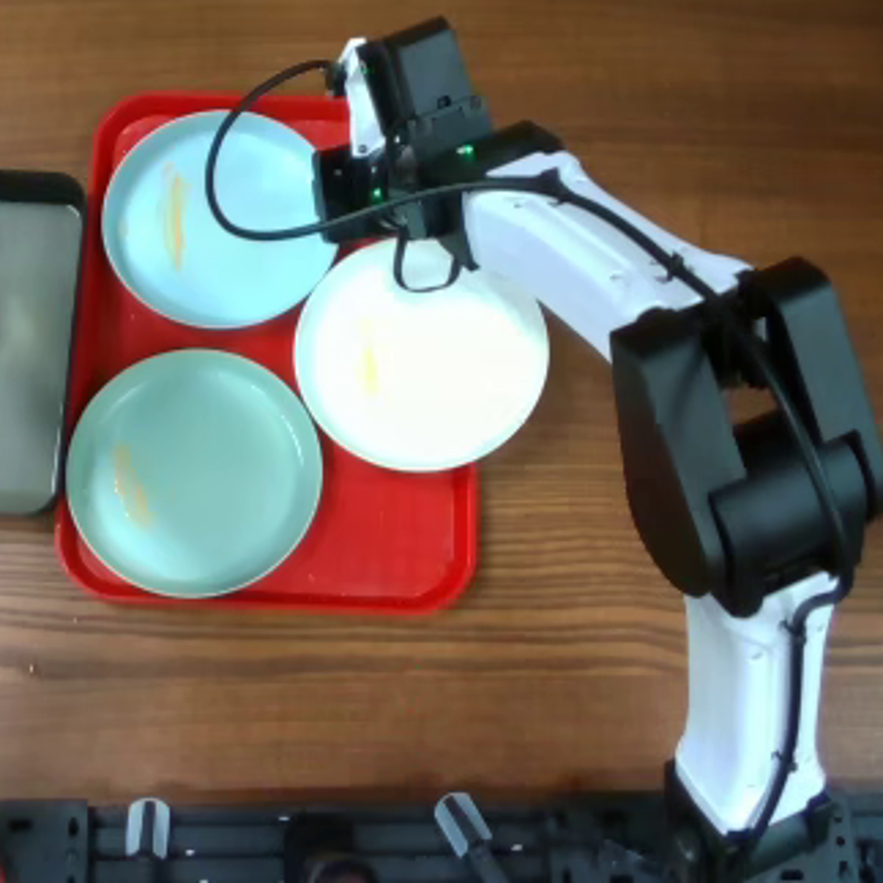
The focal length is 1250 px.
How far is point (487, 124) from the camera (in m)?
0.749
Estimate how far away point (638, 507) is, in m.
0.567
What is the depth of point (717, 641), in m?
0.584
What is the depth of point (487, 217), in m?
0.665
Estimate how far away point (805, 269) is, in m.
0.524
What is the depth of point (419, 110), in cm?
73.9
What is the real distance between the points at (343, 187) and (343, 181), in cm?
0.4
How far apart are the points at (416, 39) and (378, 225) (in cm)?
16.6
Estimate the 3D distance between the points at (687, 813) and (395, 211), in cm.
40.6
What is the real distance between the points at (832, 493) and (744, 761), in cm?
17.9
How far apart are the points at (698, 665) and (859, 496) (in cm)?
14.0
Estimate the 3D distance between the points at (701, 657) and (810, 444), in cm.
14.2
